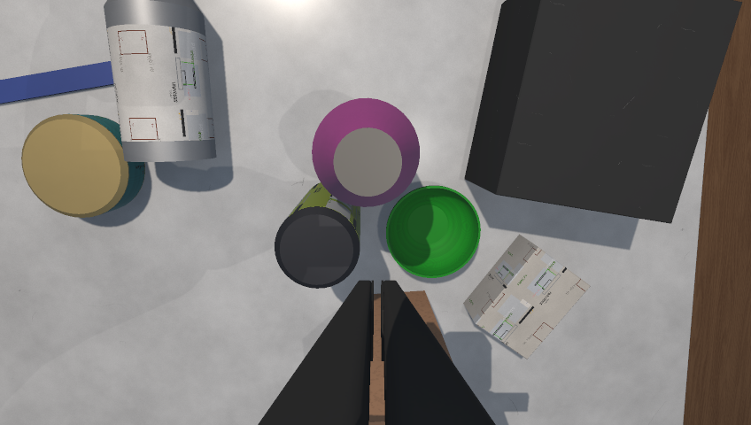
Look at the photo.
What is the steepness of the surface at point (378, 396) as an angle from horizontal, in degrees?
90
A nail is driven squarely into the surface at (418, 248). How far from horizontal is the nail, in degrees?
53
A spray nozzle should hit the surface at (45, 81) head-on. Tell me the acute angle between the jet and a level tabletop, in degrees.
90
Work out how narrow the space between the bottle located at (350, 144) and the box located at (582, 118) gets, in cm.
7
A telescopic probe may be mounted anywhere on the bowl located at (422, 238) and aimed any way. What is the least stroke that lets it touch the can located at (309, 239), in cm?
2
